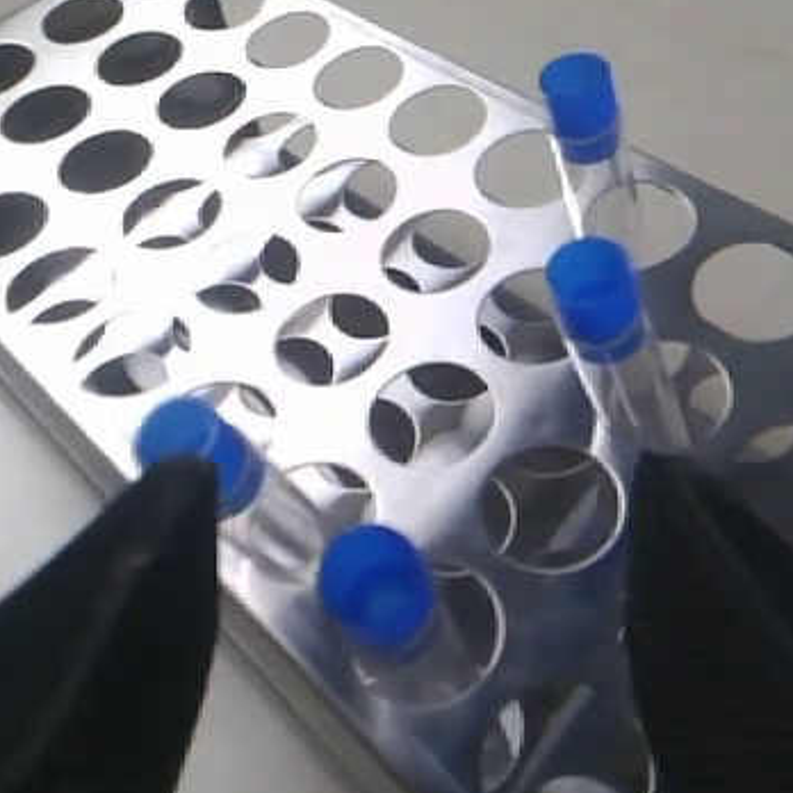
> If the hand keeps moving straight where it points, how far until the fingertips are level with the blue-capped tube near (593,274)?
approximately 0.035 m
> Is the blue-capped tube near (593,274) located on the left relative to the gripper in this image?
nope
